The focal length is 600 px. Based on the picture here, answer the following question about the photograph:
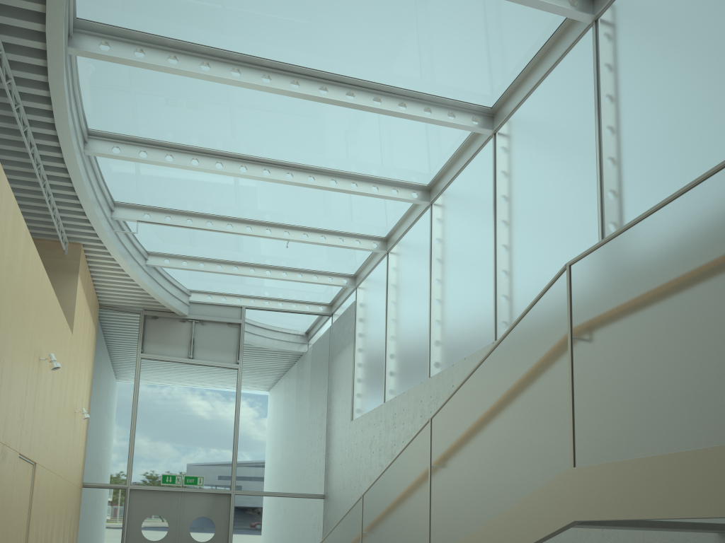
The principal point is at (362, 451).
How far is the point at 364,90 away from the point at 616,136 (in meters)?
2.84

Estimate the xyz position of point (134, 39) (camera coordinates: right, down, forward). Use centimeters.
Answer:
(-216, -391, 571)

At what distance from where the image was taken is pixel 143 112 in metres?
6.79

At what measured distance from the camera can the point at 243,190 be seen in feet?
27.9

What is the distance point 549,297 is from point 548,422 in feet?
2.12

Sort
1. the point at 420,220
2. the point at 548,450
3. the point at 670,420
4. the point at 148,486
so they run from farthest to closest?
the point at 148,486
the point at 420,220
the point at 548,450
the point at 670,420

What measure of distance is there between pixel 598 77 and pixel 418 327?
3929mm

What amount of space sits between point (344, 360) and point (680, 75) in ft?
26.9

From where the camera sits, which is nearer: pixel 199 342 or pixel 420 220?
pixel 420 220

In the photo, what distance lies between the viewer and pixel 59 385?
8.04m

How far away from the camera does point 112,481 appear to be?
37.7 feet

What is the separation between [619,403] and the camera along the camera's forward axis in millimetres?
2539

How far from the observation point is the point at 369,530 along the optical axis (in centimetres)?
537

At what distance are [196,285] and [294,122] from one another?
5693 millimetres

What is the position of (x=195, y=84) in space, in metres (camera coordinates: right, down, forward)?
(-1.76, -3.88, 6.35)

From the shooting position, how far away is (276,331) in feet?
42.4

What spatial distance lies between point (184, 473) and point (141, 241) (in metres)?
4.38

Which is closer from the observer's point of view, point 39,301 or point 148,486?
point 39,301

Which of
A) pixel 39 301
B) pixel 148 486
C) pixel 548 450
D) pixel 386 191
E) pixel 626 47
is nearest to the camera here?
pixel 548 450

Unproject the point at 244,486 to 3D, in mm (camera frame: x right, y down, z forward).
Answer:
(-2409, 712, 12293)

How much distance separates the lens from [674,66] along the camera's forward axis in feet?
14.6

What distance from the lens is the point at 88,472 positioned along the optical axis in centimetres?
1137
